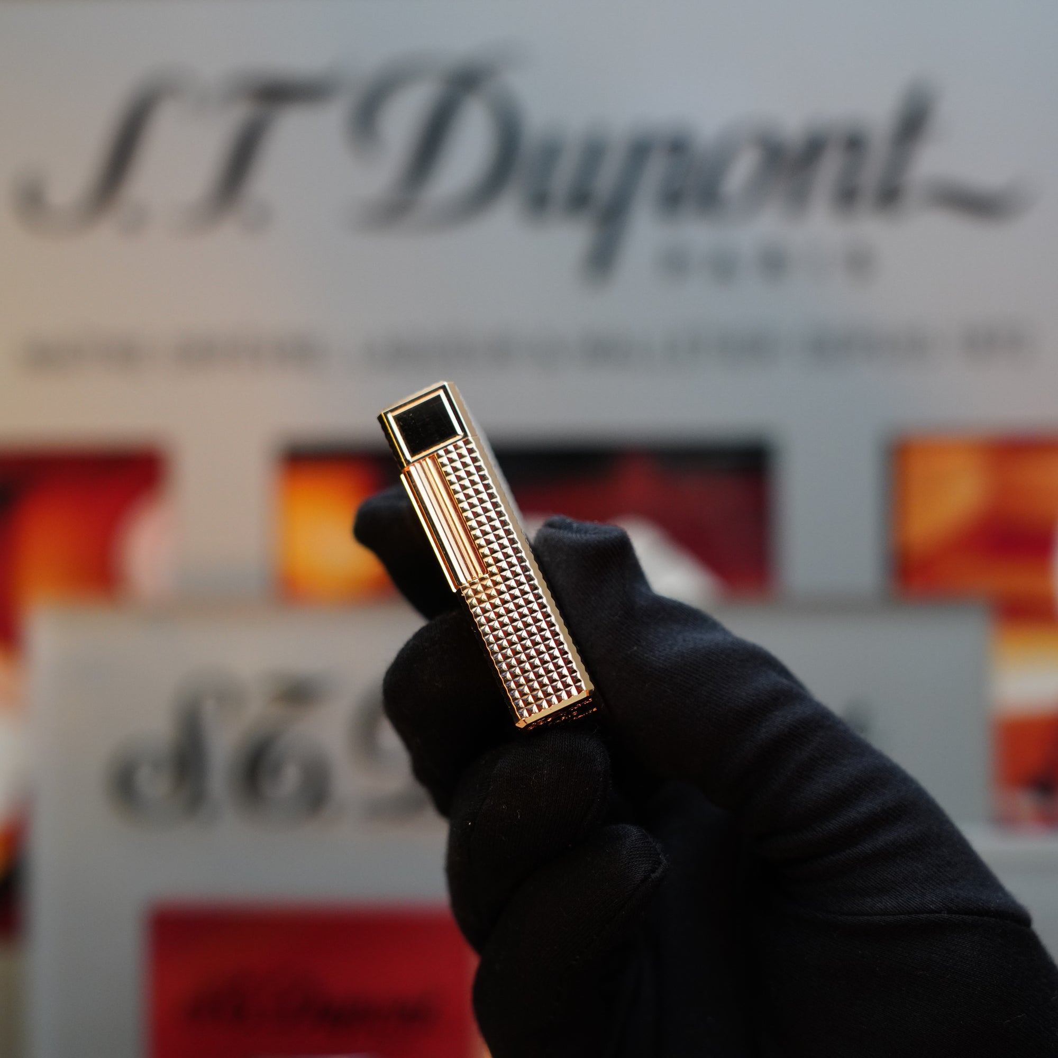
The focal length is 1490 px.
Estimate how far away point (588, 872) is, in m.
0.232
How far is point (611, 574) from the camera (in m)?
0.241
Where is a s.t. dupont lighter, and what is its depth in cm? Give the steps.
Position in the image: (486, 553)
Edge pixels: (413, 394), (563, 718)
Size in pixels = √((563 - 413)² + (718 - 394)²) = 357 px
True size ≈ 5.5 cm
Distance from the camera = focal length × true size / size in pixels = 1490 × 5.5 / 357 = 23.0 cm
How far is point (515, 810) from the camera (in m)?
0.231
